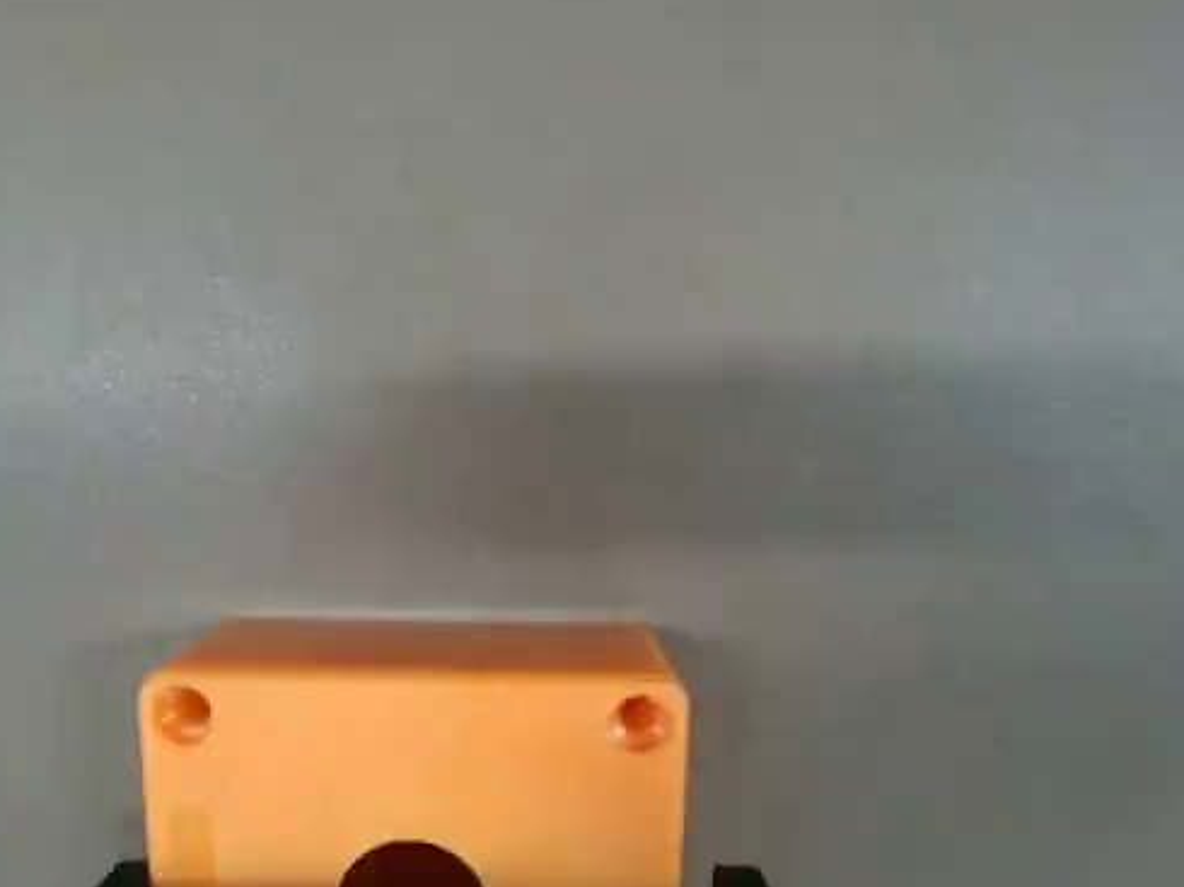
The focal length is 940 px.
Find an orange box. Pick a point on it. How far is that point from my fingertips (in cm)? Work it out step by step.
Where the fingertips would meet: pixel (445, 880), depth ≈ 15.6 cm
Orange box: pixel (419, 822), depth ≈ 13.3 cm
Forward = object depth − fingertip depth = 13.3 − 15.6 = -2.3 cm
Right of the fingertips ≈ -0.2 cm
Down from the fingertips ≈ -1.6 cm
Distance = √(forward² + right² + down²) = √((-2.3)² + (-0.2)² + (-1.6)²) = 2.8 cm
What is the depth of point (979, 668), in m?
0.161
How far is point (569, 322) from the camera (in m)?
0.152
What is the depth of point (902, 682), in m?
0.161
